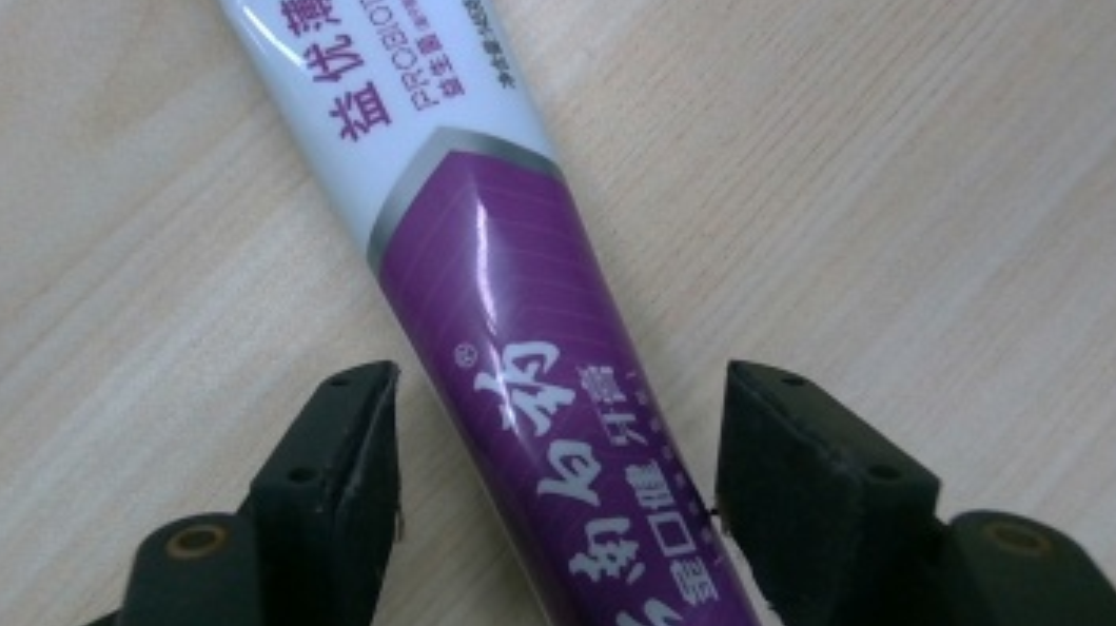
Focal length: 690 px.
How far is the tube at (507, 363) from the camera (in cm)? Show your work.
True span ~ 2.9 cm
Edges: (444, 397), (615, 307)
Apparent span = sqrt((615 - 444)**2 + (397 - 307)**2) = 193 px
Depth = focal length * true span / apparent span = 690 * 2.9 / 193 = 10.4 cm
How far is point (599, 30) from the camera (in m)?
0.124
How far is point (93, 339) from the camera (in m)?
0.119
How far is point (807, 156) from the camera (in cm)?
12.6
